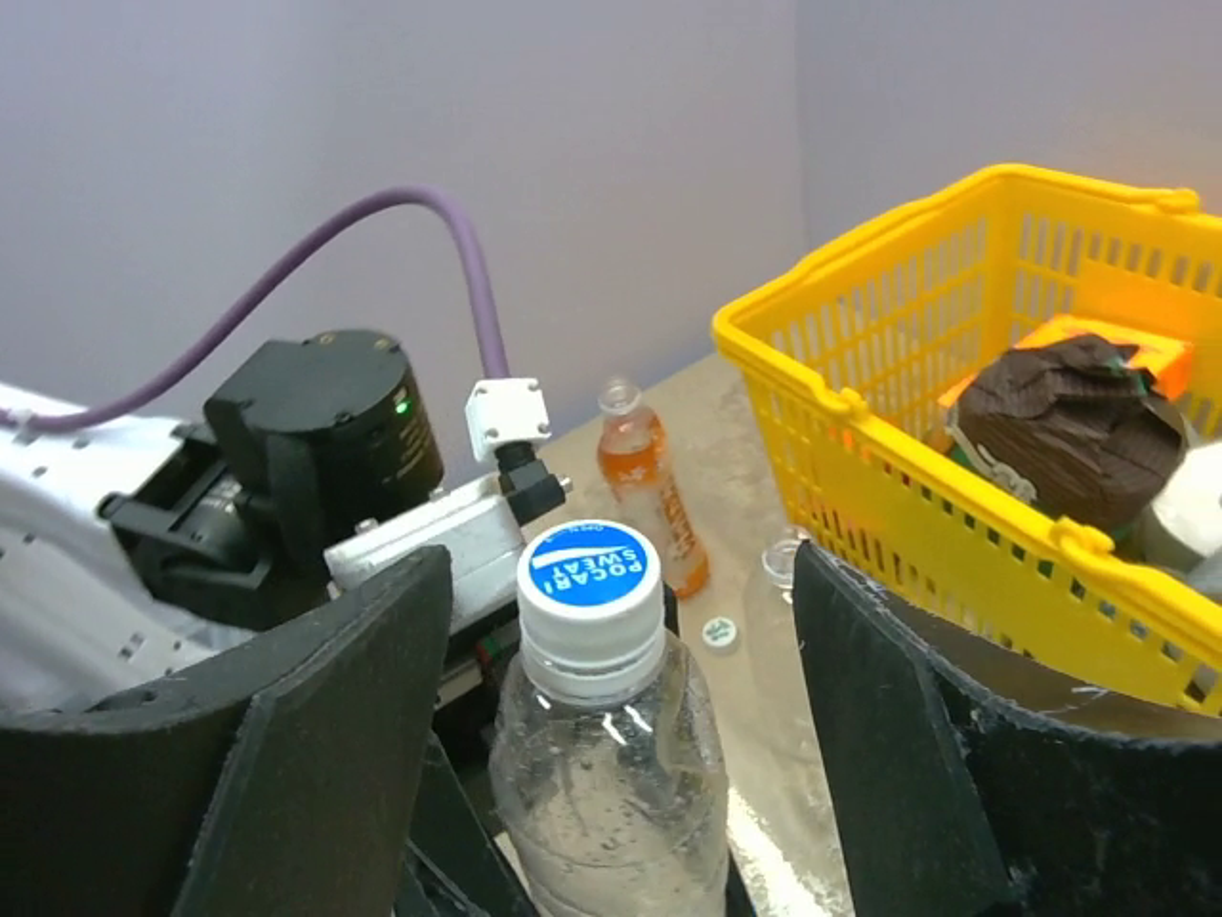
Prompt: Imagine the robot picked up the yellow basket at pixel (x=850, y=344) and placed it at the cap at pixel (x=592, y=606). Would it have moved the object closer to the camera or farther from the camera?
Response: closer

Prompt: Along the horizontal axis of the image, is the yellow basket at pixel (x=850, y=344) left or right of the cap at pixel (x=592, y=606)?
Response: right

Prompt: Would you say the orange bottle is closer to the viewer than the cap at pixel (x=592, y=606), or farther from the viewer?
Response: farther

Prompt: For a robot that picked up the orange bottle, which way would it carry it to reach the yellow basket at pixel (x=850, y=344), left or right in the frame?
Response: right

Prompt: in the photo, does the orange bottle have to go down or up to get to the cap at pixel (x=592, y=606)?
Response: down

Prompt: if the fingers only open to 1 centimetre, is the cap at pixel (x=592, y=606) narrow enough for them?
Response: no

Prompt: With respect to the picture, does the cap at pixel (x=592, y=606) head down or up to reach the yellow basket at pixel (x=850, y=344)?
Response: up

